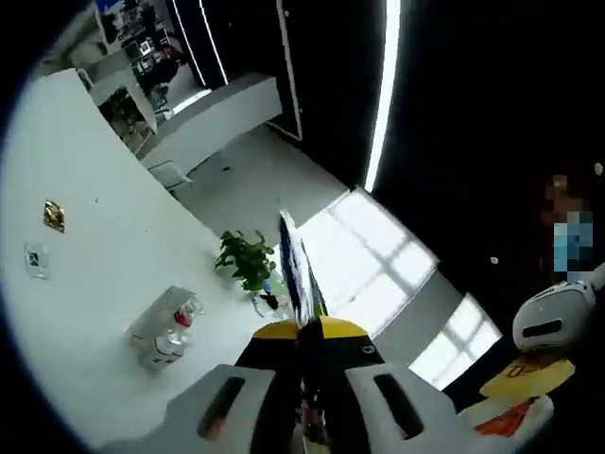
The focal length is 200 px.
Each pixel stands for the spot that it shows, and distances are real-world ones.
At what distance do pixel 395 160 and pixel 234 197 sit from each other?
2431mm

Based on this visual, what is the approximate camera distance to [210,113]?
7.391 ft

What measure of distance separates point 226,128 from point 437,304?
396.3 centimetres

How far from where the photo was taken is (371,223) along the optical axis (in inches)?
109.43

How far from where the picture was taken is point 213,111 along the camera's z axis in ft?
7.373

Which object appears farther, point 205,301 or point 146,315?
point 205,301

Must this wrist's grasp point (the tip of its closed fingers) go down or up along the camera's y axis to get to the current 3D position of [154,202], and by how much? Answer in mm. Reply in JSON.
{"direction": "up", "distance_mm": 161}

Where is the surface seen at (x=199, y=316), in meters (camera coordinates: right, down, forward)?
(-0.346, 0.291, 0.530)

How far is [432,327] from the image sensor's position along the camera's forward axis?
2.003m

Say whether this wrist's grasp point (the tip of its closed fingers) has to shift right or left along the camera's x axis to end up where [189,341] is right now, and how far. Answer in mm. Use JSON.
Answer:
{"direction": "left", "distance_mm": 191}

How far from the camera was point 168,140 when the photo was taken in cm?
206.9

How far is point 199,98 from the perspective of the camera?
92.91 inches

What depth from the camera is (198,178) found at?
10.696 feet

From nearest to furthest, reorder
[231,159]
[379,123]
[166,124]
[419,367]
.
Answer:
[379,123], [419,367], [166,124], [231,159]

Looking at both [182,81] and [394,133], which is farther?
[182,81]

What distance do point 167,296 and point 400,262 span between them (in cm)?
272.3

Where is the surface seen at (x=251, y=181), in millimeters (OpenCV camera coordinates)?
(-915, -746, 3170)

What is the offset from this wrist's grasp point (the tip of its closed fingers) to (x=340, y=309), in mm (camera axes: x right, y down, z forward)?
(424, 995, 2200)

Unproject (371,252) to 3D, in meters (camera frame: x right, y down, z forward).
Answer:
(0.880, 0.351, 2.598)

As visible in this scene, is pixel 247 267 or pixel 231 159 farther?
pixel 231 159

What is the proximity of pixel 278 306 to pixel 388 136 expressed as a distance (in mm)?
2151

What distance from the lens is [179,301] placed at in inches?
9.95

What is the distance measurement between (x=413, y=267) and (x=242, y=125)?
10.884 feet

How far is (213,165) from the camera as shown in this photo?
3357 millimetres

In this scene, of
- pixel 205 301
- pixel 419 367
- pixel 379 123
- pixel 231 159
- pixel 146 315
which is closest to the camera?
pixel 146 315

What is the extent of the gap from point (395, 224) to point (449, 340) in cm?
191.5

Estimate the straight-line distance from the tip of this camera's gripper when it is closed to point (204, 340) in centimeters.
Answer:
51.9
